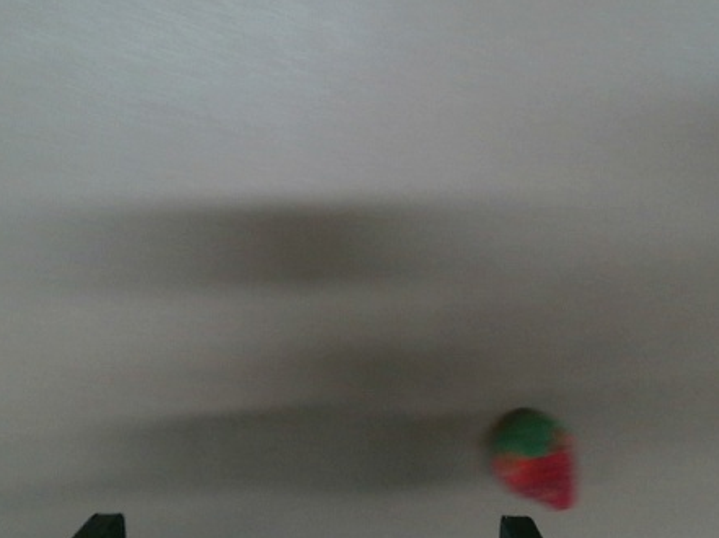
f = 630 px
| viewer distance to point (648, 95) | 227 millimeters. |
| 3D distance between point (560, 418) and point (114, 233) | 182 millimeters. |
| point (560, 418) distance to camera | 251 millimeters. |
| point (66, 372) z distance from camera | 222 millimeters. |
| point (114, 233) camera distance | 214 millimeters. |
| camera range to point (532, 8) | 216 millimeters. |
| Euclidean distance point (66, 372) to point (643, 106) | 227 millimeters. |
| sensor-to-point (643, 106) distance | 228 millimeters. |
